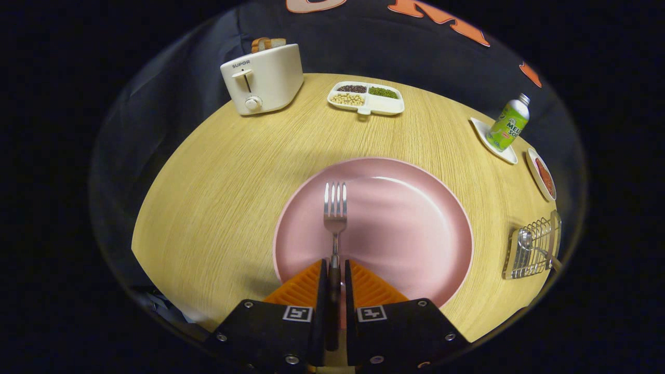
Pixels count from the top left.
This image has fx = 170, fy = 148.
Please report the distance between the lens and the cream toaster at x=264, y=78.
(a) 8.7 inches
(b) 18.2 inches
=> a
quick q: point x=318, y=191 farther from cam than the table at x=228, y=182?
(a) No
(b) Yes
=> a
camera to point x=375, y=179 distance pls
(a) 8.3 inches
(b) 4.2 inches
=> a
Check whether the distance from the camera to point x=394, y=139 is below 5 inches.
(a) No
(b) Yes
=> a
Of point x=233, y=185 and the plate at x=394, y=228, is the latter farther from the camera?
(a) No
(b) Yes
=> a
